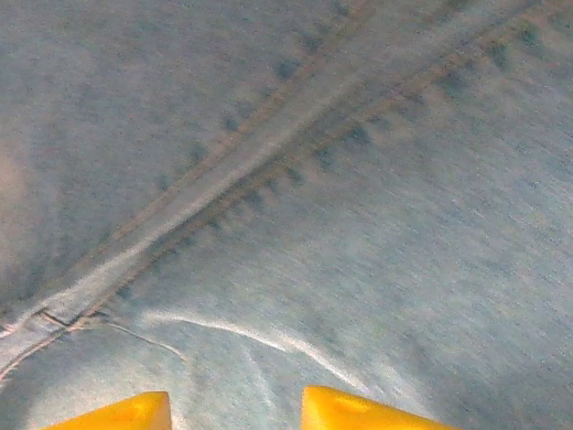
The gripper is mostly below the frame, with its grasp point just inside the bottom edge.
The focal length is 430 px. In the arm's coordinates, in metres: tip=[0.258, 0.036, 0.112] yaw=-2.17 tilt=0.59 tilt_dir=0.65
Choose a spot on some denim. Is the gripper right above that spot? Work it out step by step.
Denim: pixel (360, 180)
Where the gripper would land: (363, 278)
Gap right in the image ≈ -0.003 m
Gap up in the image ≈ 0.039 m
Image right, in the arm's axes = (cos(yaw), sin(yaw)) = (cos(-2.17), sin(-2.17)) = (-0.564, -0.826)
Image up, in the arm's axes = (-sin(yaw), cos(yaw)) = (0.826, -0.564)
Move = gap right × image right + gap up × image up = -0.003 × (-0.564, -0.826) + 0.039 × (0.826, -0.564) = (0.034, -0.020) m
Goal = tip + move = (0.258, 0.036) + (0.034, -0.020) = (0.292, 0.016) m
Distance to move = √(0.034² + (-0.020)²) = 0.039 m
Lined up (within 0.02 m)? 0.039 ≥ 0.02, so no
